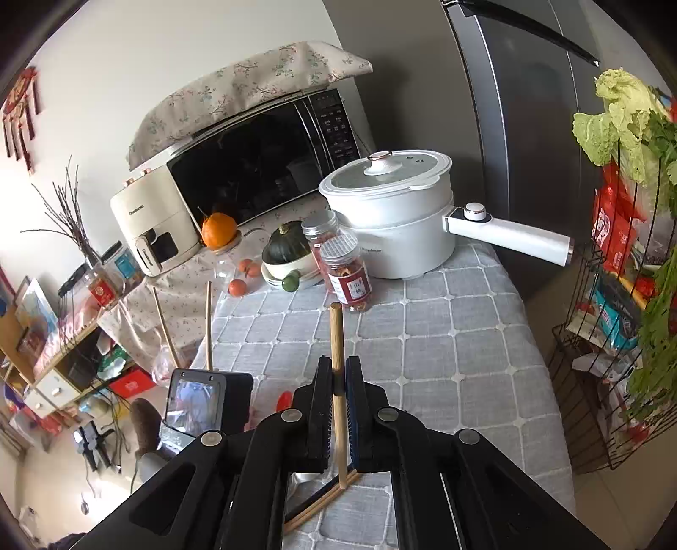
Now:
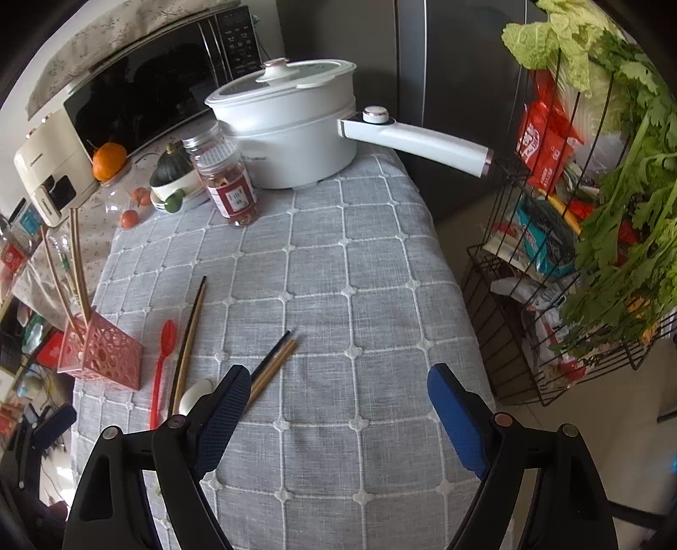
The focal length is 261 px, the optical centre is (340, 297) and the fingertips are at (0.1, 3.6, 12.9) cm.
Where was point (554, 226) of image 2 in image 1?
[625, 303]
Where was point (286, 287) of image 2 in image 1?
[403, 372]
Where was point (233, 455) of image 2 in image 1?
[341, 513]
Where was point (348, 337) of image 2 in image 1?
[456, 417]
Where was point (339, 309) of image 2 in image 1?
[450, 393]
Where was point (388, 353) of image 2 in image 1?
[489, 430]
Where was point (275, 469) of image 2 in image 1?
[380, 526]
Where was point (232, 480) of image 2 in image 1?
[335, 534]
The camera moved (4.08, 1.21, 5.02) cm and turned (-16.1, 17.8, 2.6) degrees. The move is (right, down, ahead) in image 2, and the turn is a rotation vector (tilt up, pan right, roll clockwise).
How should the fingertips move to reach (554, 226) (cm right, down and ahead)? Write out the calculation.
In image 1: (625, 303)
Lens distortion: too large to triangulate
Depth by eye ~ 20.1 cm
Right of the camera ~ 22.8 cm
Down from the camera ~ -7.6 cm
Offset = (right, down, depth) - fingertips = (22.8, -7.6, 20.1) - (0.1, 3.6, 12.9) = (22.7, -11.2, 7.2) cm
Would the fingertips close on that exact spot? no
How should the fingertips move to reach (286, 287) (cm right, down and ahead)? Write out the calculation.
In image 1: (403, 372)
Lens distortion: too large to triangulate
Depth by eye ~ 29.6 cm
Right of the camera = (x - centre x) * depth / focal length = (286 - 340) * 29.6 / 261 = -6.1 cm
Down from the camera = (y - centre y) * depth / focal length = (287 - 297) * 29.6 / 261 = -1.1 cm
Offset = (right, down, depth) - fingertips = (-6.1, -1.1, 29.6) - (0.1, 3.6, 12.9) = (-6.2, -4.7, 16.7) cm
Would the fingertips close on that exact spot? no
